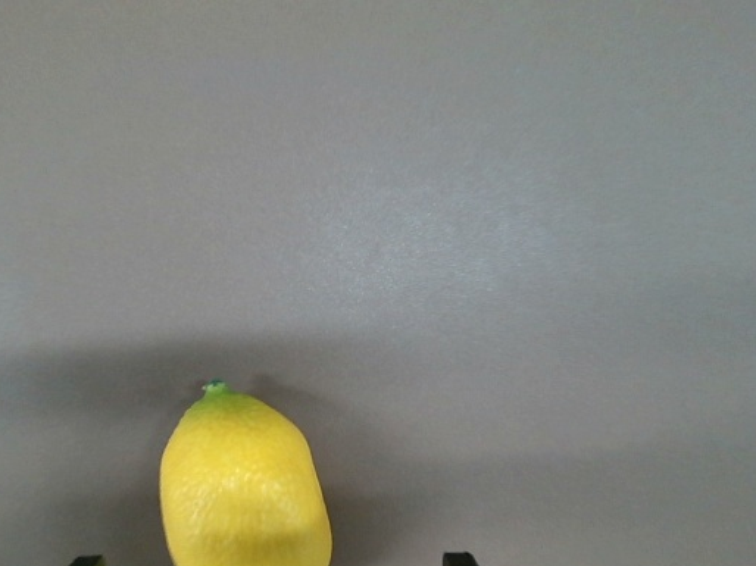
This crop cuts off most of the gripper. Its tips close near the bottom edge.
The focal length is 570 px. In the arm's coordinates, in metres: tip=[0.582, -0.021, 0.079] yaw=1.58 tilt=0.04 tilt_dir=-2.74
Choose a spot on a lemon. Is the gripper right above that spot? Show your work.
Lemon: pixel (246, 504)
Spot straight below the gripper: (283, 523)
Offset right in the picture ≈ -0.013 m
Offset up in the picture ≈ 0.006 m
Picture right, in the arm's axes = (cos(yaw), sin(yaw)) = (cos(1.58), sin(1.58)) = (-0.009, 1.000)
Picture up, in the arm's axes = (-sin(yaw), cos(yaw)) = (-1.000, -0.009)
Move = offset right * picture right + offset up * picture up = -0.013 * (-0.009, 1.000) + 0.006 * (-1.000, -0.009) = (-0.006, -0.013) m
New position = tip + move = (0.582, -0.021) + (-0.006, -0.013) = (0.576, -0.034) m
Length of the move = sqrt((-0.006)^2 + (-0.013)^2) = 0.014 m
Lined up (within 0.02 m)? 0.014 < 0.02, so yes
